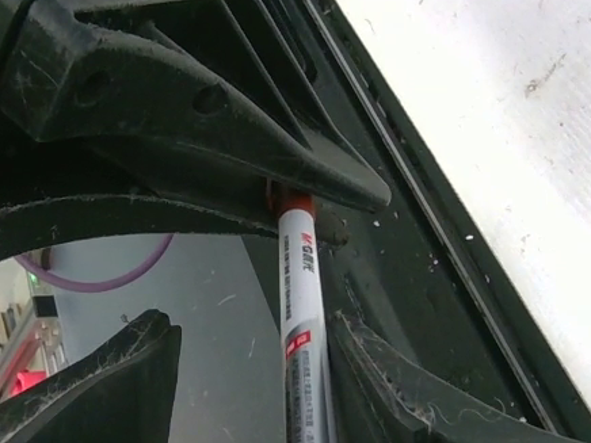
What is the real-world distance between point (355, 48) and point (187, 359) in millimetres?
284

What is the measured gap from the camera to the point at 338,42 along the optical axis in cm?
37.7

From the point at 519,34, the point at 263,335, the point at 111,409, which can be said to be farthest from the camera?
the point at 263,335

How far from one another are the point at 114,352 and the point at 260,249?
31.6cm

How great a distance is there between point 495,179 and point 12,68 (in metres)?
0.242

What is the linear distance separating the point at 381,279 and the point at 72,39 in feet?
0.877

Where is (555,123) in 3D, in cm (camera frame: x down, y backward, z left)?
(-4.3, -27.3, -11.6)

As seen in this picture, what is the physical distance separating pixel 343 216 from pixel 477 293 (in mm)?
97

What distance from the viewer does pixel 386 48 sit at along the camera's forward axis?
34.8cm

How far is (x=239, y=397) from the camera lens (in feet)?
1.424

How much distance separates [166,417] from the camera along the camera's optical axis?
133 millimetres

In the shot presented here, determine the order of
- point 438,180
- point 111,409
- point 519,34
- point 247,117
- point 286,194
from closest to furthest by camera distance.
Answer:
point 111,409
point 247,117
point 286,194
point 519,34
point 438,180

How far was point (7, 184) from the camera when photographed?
12.0 cm

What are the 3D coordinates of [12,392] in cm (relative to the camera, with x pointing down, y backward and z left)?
(25.4, -83.7, 42.1)

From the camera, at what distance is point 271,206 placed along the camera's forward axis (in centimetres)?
17.7

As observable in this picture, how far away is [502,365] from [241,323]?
0.205 m

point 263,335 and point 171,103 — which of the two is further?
point 263,335

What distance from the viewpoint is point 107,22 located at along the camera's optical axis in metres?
0.111

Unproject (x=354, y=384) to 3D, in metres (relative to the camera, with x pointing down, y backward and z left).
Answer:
(0.028, -0.101, -0.010)

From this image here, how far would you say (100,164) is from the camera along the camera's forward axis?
0.466 ft

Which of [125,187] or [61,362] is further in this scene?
[61,362]

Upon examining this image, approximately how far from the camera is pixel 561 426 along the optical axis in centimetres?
26.4

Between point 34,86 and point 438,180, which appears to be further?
point 438,180
